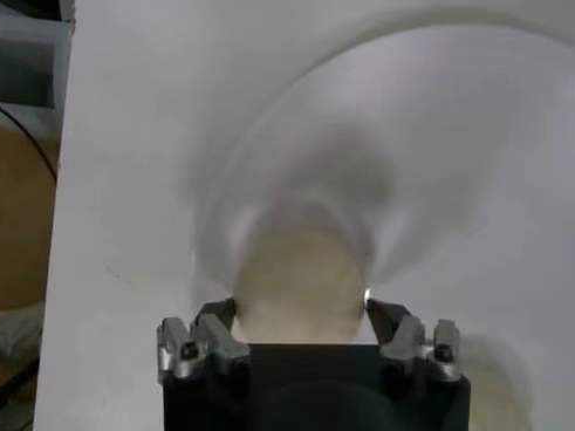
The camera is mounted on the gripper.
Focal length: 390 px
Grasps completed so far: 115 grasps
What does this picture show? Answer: A black and silver gripper is at a rounded cream-coloured object by the edge of a white plate, with another pale object partly in view at the lower right.
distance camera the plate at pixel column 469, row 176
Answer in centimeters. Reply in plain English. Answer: In this image, the depth of the plate at pixel column 469, row 176 is roughly 24.8 cm.
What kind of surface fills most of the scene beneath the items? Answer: A flat, pale white or grey surface
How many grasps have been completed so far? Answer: So far, 115 grasps have been completed.
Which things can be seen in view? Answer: A gripper, a white plate, pale cream-coloured objects, a pale surface, a dark cable
